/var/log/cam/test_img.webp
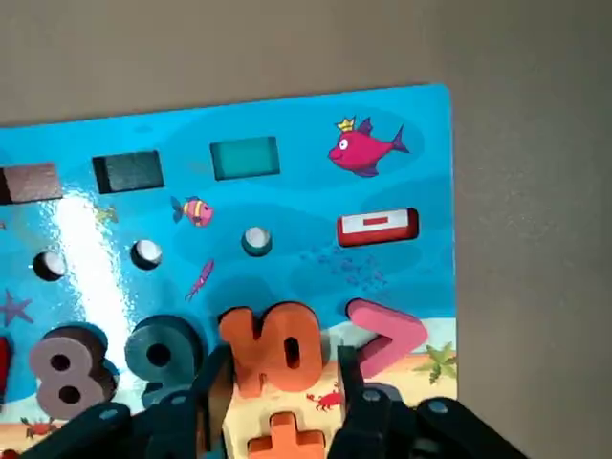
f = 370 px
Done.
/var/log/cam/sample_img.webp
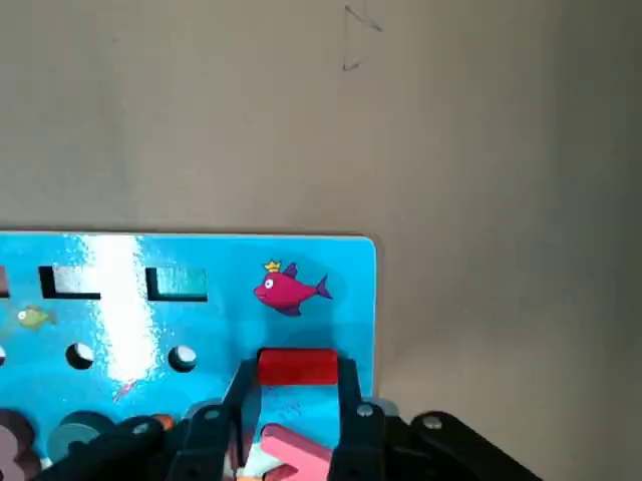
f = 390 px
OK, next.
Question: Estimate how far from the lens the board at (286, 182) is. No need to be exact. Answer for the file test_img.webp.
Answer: 6 in

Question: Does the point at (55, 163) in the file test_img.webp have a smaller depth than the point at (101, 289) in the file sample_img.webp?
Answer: Yes

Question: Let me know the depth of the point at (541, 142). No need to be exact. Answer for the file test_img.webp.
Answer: 6 in

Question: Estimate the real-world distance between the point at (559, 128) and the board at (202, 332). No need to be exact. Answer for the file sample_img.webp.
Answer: 7 in

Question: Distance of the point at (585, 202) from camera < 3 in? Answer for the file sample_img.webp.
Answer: No

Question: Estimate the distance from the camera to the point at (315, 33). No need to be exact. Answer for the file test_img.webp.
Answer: 6 in

